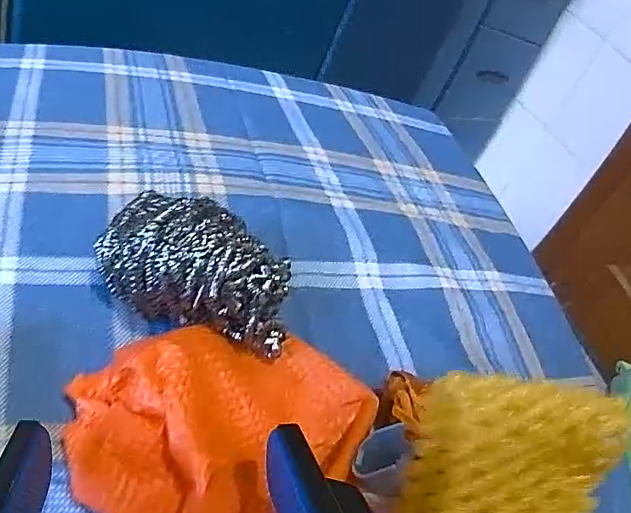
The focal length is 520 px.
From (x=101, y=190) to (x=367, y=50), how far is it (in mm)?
705

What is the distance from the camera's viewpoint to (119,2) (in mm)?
485

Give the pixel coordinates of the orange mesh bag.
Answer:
(210,441)

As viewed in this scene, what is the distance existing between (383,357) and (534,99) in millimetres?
1315

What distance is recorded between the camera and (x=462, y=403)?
11.8 cm

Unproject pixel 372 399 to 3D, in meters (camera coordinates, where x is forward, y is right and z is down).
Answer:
(0.171, 0.021, 0.046)

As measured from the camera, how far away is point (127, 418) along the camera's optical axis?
0.13 metres

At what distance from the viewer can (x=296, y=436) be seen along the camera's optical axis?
10.7cm

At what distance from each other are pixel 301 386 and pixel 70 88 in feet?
0.65

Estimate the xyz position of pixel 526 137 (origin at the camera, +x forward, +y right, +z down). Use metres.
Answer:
(1.345, 0.598, -0.324)

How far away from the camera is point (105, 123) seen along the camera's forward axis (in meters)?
0.24

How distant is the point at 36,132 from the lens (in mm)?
216

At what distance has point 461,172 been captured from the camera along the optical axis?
0.36 metres

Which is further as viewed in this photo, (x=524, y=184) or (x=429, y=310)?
(x=524, y=184)

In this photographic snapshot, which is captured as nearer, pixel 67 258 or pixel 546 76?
pixel 67 258

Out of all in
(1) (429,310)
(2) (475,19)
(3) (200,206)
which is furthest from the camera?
(2) (475,19)

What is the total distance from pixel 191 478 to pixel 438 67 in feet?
3.30

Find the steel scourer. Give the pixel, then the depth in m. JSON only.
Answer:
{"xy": [189, 266], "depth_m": 0.158}

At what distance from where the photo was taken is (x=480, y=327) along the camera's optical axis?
0.25 m
